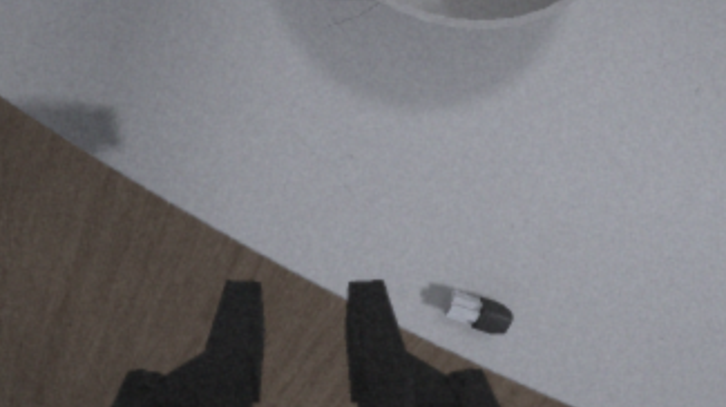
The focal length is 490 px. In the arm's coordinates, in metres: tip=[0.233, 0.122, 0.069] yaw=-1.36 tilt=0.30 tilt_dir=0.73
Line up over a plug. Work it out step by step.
Plug: at (479, 314)
Where the gripper would land: (340, 190)
Gap right in the image ≈ 0.068 m
Gap up in the image ≈ -0.055 m
Image right, in the arm's axes = (cos(yaw), sin(yaw)) = (cos(-1.36), sin(-1.36)) = (0.209, -0.978)
Image up, in the arm's axes = (-sin(yaw), cos(yaw)) = (0.978, 0.209)
Move = gap right × image right + gap up × image up = 0.068 × (0.209, -0.978) + (-0.055) × (0.978, 0.209) = (-0.040, -0.078) m
Goal = tip + move = (0.233, 0.122) + (-0.040, -0.078) = (0.193, 0.044) m
Distance to move = √((-0.040)² + (-0.078)²) = 0.088 m
Lined up to begin with (within 0.02 m)? 0.088 ≥ 0.02, so no
